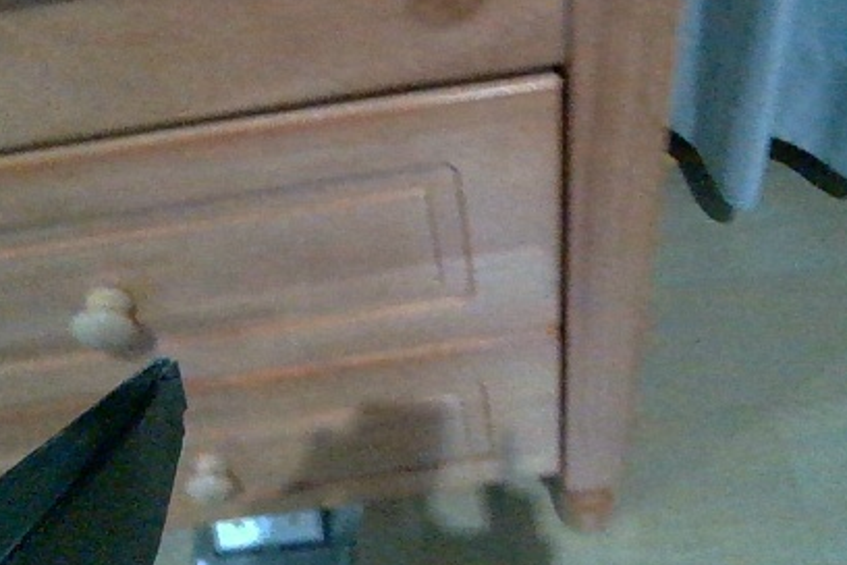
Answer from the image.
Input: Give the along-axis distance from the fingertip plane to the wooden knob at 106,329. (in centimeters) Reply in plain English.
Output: 20.2 centimeters more.
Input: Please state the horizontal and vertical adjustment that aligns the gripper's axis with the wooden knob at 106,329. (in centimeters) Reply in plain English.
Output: Move 15.4 centimeters to the left and 15.3 centimeters down.
